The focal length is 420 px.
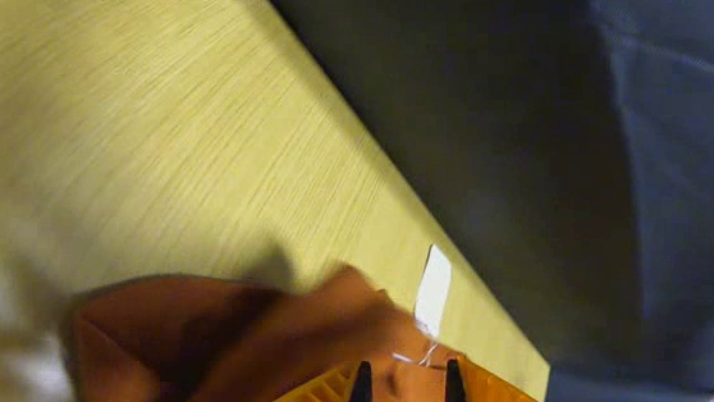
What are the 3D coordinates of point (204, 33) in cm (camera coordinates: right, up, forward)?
(-8.0, 9.3, 18.1)

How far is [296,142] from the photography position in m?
0.230

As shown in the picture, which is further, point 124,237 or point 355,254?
point 355,254

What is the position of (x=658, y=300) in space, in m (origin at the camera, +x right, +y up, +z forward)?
(0.244, -0.097, 0.261)

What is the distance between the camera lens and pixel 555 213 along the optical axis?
235mm

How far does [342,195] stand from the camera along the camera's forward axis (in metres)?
0.259

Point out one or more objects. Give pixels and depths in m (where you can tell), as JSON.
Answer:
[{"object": "orange garment", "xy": [209, 355], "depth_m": 0.165}, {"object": "white tag", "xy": [434, 288], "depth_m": 0.336}, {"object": "black booth wall", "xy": [632, 48], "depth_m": 0.116}, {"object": "light wooden table", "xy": [55, 112]}]

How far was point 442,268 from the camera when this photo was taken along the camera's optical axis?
35.1 cm

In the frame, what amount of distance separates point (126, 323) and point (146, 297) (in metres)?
0.016

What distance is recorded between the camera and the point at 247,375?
0.569ft

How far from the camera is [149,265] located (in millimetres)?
157

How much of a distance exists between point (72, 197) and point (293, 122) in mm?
133

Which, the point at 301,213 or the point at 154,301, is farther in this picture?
the point at 301,213

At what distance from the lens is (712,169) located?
0.137 meters

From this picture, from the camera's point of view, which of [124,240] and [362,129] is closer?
[124,240]

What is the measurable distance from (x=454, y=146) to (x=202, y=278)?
15.9 centimetres

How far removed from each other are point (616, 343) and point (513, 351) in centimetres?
14.5

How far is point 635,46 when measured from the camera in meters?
0.115
